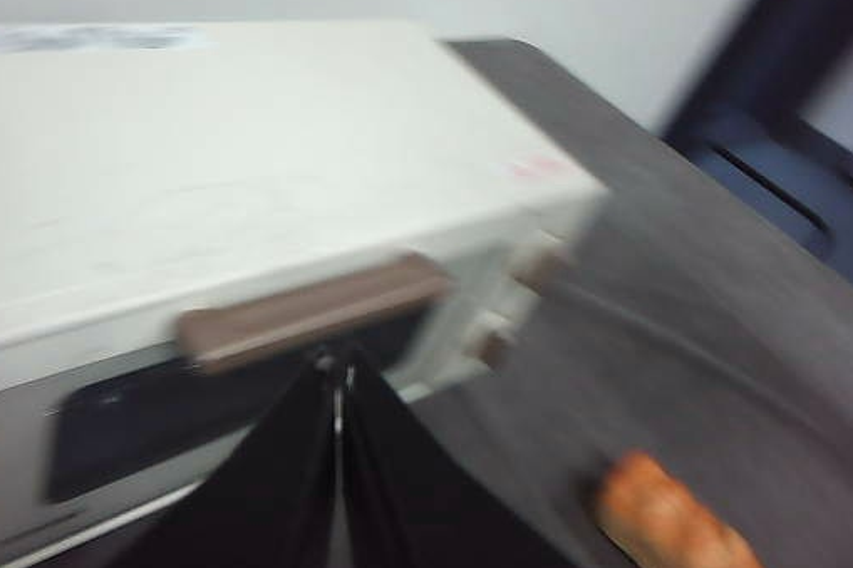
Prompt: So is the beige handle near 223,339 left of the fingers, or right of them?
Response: Left, as far as I can tell.

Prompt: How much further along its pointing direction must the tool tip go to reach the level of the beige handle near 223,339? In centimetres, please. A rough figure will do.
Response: I'd say 16 centimetres.

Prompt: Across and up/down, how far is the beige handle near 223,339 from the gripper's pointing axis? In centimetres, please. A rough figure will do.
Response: It's 5 centimetres left and 9 centimetres down.

